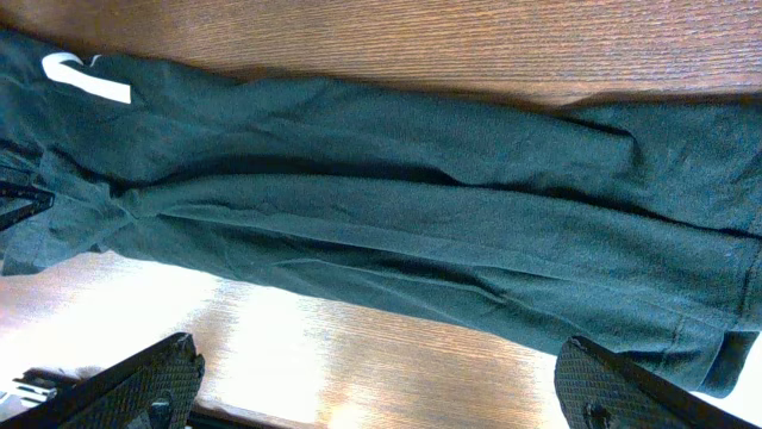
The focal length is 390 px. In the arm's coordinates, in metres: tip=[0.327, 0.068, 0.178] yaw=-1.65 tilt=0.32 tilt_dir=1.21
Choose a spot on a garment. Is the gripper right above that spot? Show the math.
Garment: pixel (393, 227)
Going straight down, the gripper lands at: (462, 178)
Error right in the image ≈ -0.044 m
Error up in the image ≈ -0.038 m
Image right, in the arm's axes = (cos(yaw), sin(yaw)) = (cos(-1.65), sin(-1.65)) = (-0.079, -0.997)
Image up, in the arm's axes = (-sin(yaw), cos(yaw)) = (0.997, -0.079)
Move = error right * image right + error up * image up = -0.044 * (-0.079, -0.997) + (-0.038) * (0.997, -0.079) = (-0.034, 0.047) m
Target = tip + move = (0.327, 0.068) + (-0.034, 0.047) = (0.293, 0.115) m
Length of the move = sqrt((-0.034)^2 + 0.047^2) = 0.058 m
Lined up (within 0.02 m)? 0.058 >= 0.02, so no
